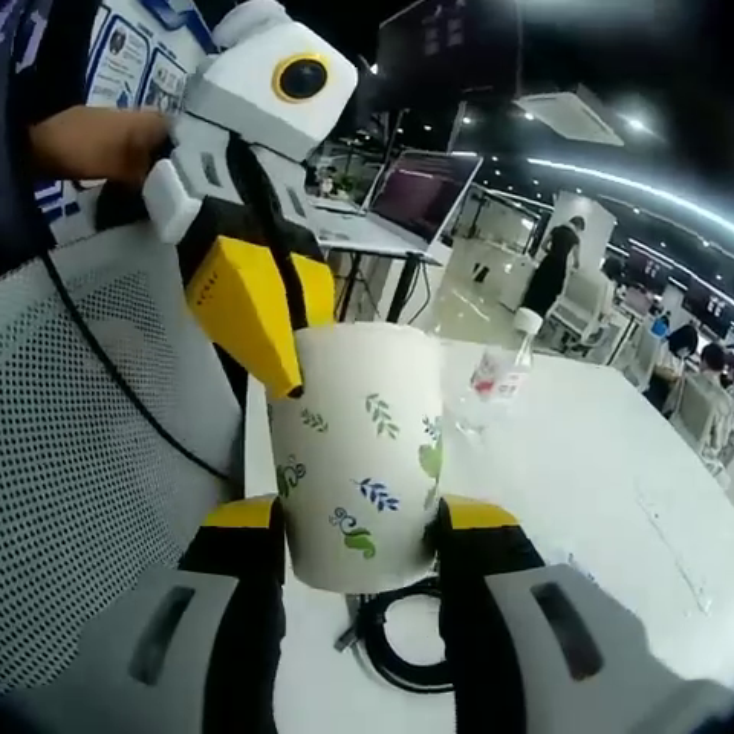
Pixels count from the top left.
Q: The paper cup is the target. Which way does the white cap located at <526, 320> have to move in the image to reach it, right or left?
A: left
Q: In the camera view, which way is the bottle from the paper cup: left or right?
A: right
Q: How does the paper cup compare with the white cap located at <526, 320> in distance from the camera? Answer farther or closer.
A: closer
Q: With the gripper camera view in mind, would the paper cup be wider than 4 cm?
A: Yes.
